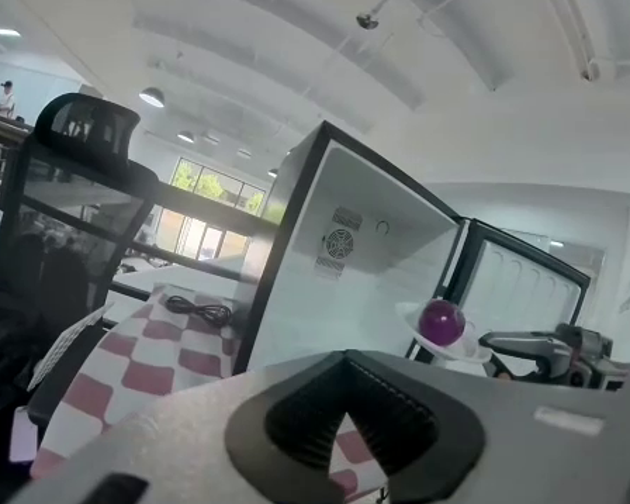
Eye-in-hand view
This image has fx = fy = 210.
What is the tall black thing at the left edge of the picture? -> An office chair with a headrest.
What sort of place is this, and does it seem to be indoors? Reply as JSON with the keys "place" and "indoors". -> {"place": "open office or workshop-like room", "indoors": true}
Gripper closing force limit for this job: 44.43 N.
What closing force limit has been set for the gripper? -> 44.43 N
Camera-wise, the point at [197, 72] or the point at [442, 320], which is closer? -> point at [442, 320]
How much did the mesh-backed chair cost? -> Can't tell from the photo.
